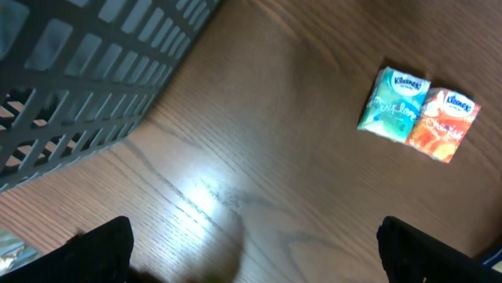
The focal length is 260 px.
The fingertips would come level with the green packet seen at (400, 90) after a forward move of 8 in.
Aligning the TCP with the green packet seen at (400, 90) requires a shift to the right.
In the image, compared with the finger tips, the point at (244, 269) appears lower.
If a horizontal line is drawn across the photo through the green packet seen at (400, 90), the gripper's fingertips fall below it.
